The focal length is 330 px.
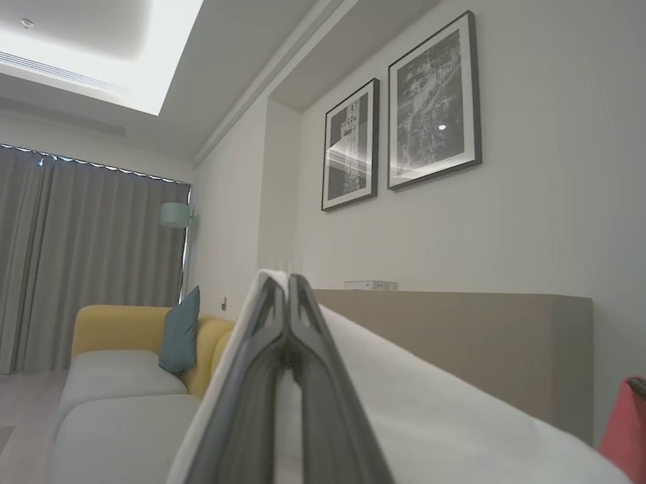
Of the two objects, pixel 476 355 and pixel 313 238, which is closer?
pixel 476 355

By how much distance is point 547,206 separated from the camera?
1050 millimetres

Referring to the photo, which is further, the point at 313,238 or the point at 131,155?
the point at 131,155

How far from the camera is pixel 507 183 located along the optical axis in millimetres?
1160

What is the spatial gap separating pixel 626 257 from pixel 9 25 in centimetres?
352.2

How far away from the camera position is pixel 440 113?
138.2 cm

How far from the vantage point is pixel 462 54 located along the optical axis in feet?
4.413

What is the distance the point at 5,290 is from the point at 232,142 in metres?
2.422

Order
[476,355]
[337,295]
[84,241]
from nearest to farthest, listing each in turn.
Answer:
[476,355], [337,295], [84,241]

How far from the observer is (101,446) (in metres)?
0.855

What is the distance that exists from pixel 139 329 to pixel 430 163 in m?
2.336

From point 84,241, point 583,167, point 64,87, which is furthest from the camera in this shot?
point 84,241

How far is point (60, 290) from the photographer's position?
110.91 inches

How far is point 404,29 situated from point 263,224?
49.40 inches

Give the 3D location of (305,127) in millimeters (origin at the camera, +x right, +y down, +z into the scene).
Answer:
(-121, -785, 2291)

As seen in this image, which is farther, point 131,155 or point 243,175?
point 131,155

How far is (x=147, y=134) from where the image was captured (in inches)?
123.78

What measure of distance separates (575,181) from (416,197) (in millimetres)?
547

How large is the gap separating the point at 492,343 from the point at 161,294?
334.1 cm

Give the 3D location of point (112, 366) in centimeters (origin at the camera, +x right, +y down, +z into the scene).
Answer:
(-122.7, 72.8, 175.4)

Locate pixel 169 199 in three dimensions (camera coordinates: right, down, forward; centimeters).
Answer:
(-172.5, -48.7, 357.0)

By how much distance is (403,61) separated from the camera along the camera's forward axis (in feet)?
5.254

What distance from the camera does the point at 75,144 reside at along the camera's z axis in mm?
3021
